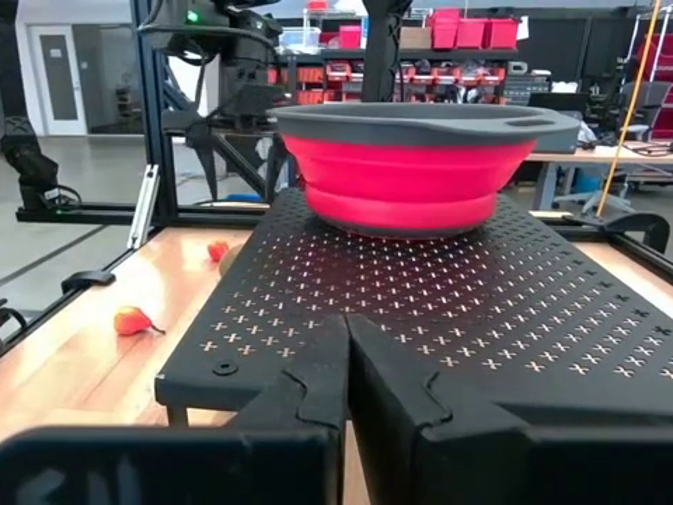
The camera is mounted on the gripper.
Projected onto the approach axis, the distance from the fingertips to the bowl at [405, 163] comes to 18.5cm.
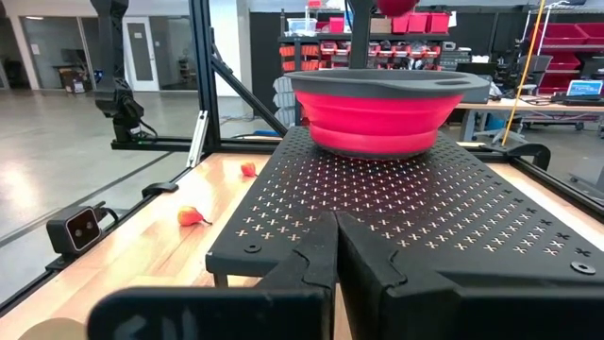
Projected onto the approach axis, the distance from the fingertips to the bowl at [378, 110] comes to 18.3cm.
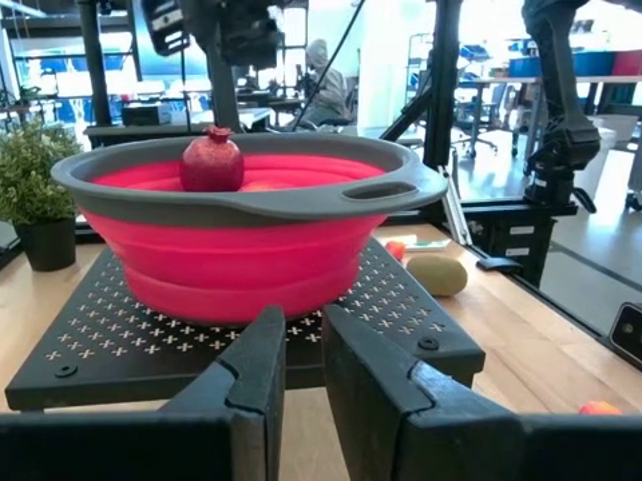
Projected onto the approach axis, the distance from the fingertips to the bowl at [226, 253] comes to 7.5cm.
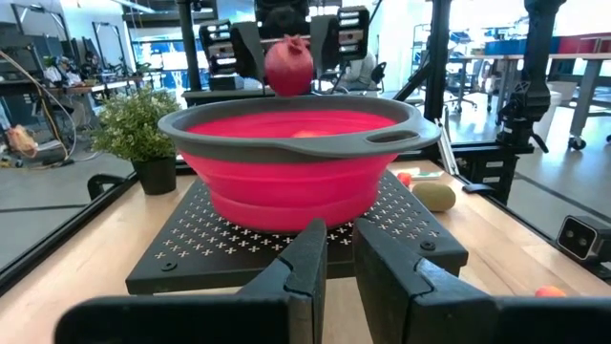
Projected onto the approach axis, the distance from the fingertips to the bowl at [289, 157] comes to 6.5cm.
